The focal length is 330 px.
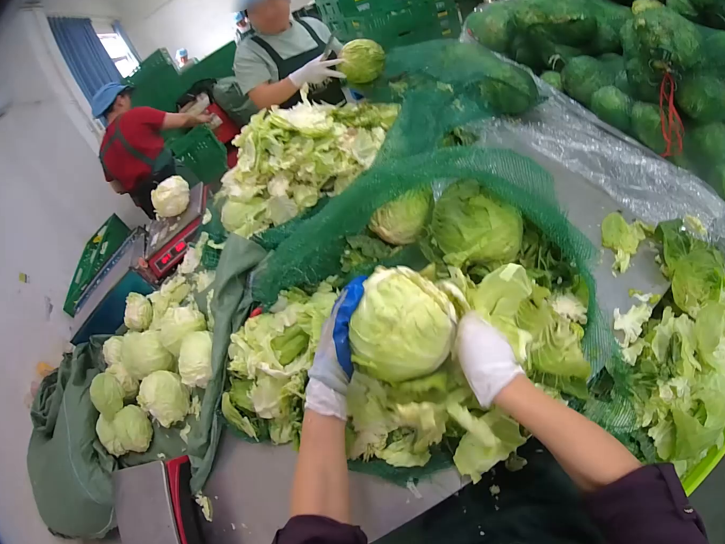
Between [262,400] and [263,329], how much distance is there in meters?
0.134

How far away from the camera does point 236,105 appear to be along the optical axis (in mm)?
2201

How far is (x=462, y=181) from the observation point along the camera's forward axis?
0.540 meters

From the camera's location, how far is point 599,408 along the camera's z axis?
1.299 feet

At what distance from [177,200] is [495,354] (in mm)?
1051

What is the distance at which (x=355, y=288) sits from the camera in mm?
428

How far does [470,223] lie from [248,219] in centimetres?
63.1

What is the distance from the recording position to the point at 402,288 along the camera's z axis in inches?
15.74

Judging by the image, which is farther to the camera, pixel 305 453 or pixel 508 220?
pixel 508 220

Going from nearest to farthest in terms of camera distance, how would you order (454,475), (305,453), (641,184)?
(305,453)
(454,475)
(641,184)

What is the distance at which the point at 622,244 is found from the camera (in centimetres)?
50.7

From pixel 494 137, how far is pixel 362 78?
1.531 ft

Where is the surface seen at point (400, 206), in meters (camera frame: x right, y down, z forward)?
(0.070, -0.125, 0.613)

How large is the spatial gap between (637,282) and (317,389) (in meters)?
0.600

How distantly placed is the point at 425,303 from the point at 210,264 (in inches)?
28.61

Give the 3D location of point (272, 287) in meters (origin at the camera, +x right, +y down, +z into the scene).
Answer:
(-0.185, 0.031, 0.649)

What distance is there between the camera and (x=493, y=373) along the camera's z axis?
350 mm

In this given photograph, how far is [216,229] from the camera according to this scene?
99.5 centimetres

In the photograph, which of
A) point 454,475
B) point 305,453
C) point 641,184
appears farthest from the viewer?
point 641,184

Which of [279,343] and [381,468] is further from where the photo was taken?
[279,343]

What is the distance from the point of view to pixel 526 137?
0.779 meters

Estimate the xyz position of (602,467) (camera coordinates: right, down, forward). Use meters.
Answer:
(0.230, 0.201, 0.217)

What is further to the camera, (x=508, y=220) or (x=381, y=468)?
(x=508, y=220)
